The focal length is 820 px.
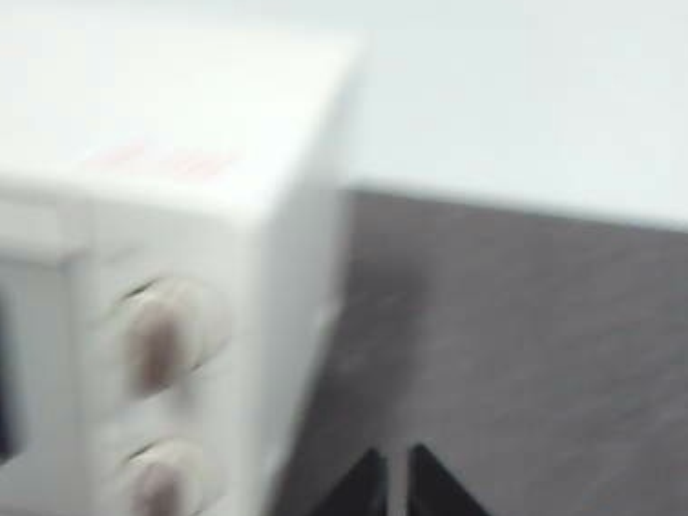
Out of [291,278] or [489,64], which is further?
[489,64]

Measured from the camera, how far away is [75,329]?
31.2 cm

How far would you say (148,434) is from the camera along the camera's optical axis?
0.330 metres

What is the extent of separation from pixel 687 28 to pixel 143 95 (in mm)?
496

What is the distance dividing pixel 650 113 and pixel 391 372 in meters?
0.354

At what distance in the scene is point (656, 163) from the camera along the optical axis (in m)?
0.725

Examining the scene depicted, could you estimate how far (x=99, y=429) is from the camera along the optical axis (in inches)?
13.13

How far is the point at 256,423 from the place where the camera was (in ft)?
1.071

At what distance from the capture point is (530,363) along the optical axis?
21.65 inches

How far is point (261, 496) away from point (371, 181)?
0.450 m

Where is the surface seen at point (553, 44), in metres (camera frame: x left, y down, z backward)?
(-0.177, -0.180, -0.690)

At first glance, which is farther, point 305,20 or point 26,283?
point 305,20

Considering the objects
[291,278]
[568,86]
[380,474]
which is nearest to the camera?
[380,474]

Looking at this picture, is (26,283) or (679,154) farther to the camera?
(679,154)

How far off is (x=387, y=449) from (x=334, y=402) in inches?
1.97

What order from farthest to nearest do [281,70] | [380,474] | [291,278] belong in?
[281,70] > [291,278] > [380,474]

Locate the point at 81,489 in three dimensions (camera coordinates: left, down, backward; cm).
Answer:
(11.1, 9.8, -35.5)

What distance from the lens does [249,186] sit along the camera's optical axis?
0.951 feet

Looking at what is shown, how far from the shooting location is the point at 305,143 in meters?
0.334

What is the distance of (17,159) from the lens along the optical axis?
0.957ft

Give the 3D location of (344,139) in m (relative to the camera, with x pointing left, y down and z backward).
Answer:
(0.000, -0.063, -0.438)

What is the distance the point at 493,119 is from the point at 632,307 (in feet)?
0.699

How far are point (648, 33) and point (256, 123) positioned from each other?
0.460 meters
